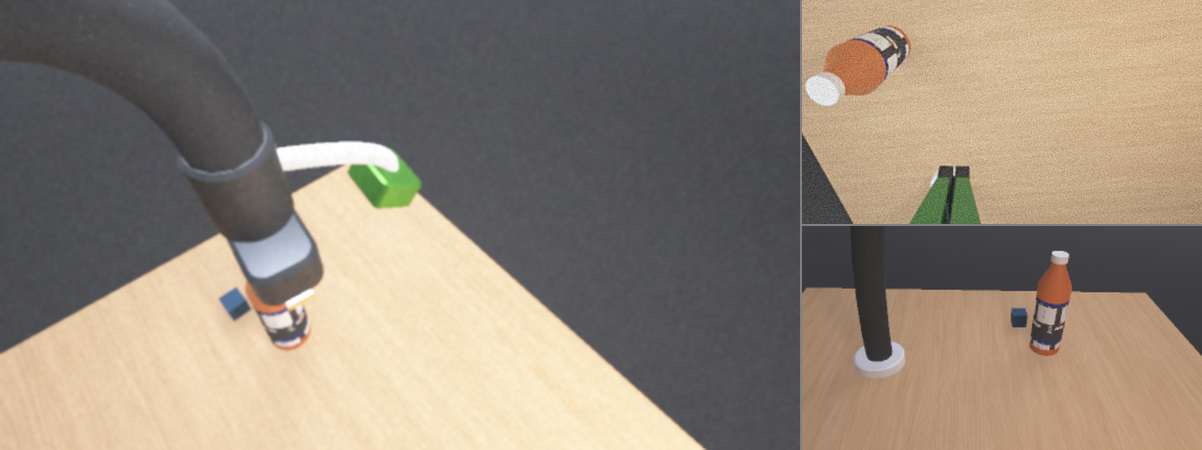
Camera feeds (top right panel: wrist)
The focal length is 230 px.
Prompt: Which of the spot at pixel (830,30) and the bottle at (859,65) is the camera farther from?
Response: the spot at pixel (830,30)

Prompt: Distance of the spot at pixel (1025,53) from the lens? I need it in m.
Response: I'd estimate 0.418 m.

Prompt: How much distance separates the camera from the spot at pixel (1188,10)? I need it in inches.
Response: Looks like 16.3 in.

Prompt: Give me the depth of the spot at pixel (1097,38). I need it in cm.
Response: 41.9 cm or so.

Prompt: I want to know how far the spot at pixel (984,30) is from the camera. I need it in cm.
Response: Looks like 39.3 cm.

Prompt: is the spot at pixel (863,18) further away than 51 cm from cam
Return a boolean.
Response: False

